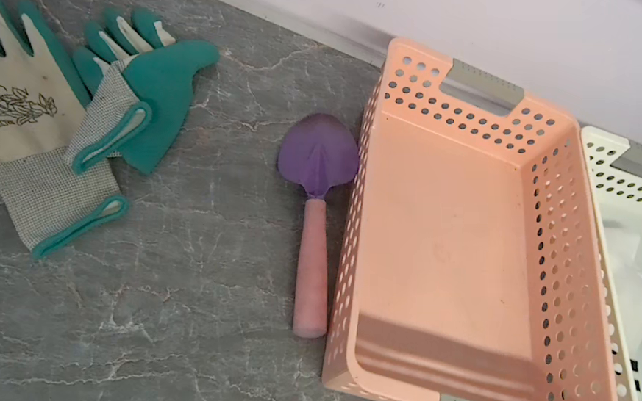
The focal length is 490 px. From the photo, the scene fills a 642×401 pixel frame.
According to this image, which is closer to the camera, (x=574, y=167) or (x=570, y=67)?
(x=574, y=167)

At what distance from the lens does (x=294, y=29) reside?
1.766 ft

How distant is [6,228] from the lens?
1.179 feet

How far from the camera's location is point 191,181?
416 mm

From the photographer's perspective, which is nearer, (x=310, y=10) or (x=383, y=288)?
(x=383, y=288)

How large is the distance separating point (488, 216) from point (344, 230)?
0.534ft

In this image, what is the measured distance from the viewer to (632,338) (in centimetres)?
48.3

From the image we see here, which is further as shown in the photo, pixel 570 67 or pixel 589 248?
pixel 570 67

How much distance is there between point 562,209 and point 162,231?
1.176 ft

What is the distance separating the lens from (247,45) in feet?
1.639

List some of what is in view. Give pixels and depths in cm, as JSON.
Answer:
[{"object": "purple trowel", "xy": [317, 183], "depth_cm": 42.1}]

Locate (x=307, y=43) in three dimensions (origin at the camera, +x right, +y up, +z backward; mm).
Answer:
(-13, 157, -527)

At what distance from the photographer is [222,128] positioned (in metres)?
0.449

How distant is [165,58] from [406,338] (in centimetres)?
29.5

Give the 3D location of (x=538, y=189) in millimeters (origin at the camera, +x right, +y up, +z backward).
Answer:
(227, 11, -501)

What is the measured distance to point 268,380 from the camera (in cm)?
36.6

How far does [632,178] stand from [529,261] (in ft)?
0.535

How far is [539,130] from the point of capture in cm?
49.6
